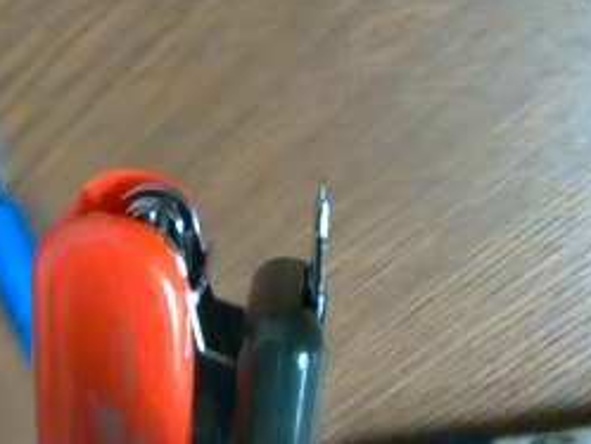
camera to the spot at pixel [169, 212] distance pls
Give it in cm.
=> Maybe 8.1 centimeters.
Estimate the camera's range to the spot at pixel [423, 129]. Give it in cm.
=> I'd say 17.7 centimeters.
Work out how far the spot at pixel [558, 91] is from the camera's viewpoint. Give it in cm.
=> It's roughly 17.6 centimeters from the lens.
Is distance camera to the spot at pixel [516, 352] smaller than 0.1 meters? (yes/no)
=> no
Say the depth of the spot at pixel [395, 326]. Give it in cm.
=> I'd estimate 19.4 centimeters.
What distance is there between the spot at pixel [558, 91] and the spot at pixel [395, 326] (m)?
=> About 0.065 meters apart.
